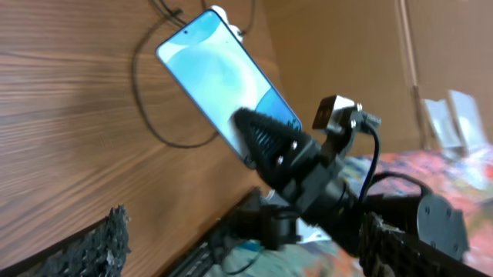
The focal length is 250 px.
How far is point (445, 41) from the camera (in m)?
0.750
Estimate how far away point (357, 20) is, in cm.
83.8
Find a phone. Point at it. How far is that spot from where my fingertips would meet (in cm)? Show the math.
Where the fingertips would meet: at (244, 227), depth ≈ 9.5 cm
Phone: at (206, 58), depth ≈ 24.9 cm
Ahead = object depth - fingertip depth = 24.9 - 9.5 = 15.4 cm
Right of the fingertips ≈ -4.0 cm
Down from the fingertips ≈ -11.3 cm
Distance = √(ahead² + right² + down²) = √(15.4² + (-4.0)² + (-11.3)²) = 19.5 cm
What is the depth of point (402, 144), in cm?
87.5
